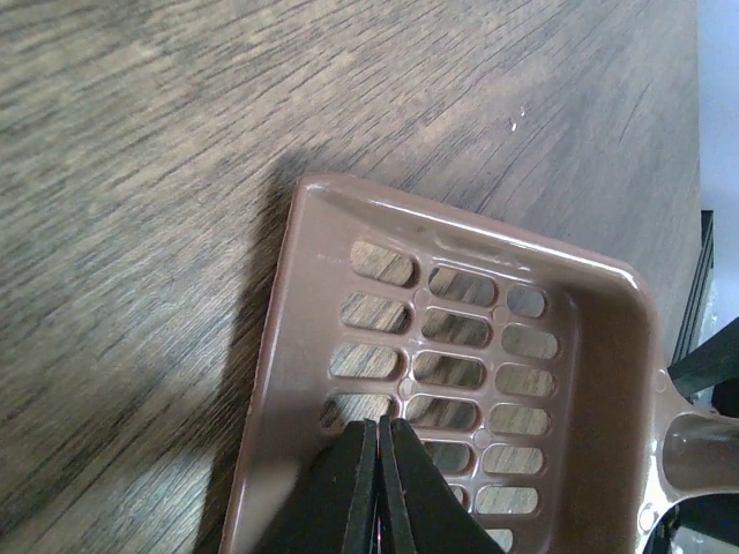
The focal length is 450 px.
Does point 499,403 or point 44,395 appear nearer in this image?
point 44,395

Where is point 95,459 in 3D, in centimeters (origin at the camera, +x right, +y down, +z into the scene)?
(-3.8, 2.4, 6.1)

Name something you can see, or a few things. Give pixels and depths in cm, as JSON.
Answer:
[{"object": "scoop", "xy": [462, 248], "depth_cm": 10.3}]

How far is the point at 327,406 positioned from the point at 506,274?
57mm

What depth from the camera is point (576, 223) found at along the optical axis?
19.1 cm

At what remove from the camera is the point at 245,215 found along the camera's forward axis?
0.246 feet

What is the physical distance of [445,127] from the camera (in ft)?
0.38

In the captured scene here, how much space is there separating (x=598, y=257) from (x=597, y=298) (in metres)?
0.02

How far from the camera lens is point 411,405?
109 millimetres

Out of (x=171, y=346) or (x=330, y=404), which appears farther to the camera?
(x=330, y=404)

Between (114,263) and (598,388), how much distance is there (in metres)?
0.12

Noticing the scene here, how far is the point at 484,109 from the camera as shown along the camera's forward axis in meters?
0.13

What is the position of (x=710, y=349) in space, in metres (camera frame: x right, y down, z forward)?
(0.136, 0.028, 0.181)

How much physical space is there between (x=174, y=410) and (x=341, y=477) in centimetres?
2.7

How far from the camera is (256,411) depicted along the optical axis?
0.08 metres

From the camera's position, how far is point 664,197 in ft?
1.06

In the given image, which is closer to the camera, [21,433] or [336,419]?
[21,433]

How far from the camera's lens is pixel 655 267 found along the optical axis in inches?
12.35
